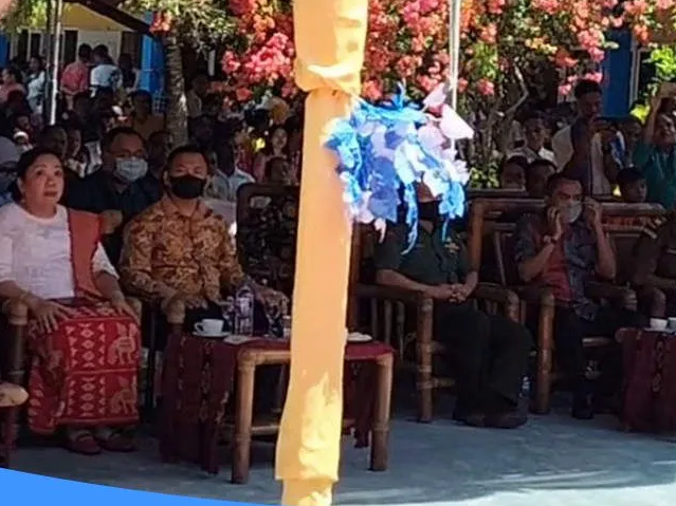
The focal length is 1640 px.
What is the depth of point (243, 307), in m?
6.219
